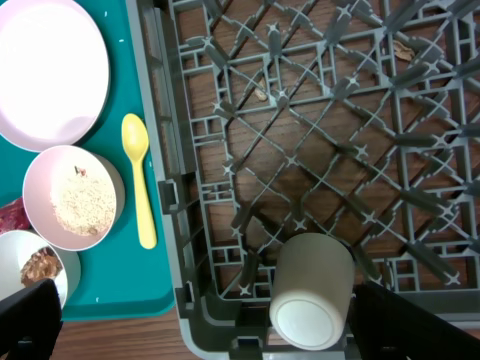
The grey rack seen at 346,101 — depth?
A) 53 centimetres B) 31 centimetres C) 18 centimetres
B
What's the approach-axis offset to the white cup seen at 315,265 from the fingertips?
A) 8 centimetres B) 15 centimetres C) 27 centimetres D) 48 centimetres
B
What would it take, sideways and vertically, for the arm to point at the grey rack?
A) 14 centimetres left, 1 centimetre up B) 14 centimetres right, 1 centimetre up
B
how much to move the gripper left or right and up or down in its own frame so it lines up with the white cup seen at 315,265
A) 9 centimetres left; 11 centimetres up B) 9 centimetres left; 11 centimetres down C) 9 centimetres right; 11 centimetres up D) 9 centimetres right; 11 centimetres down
D
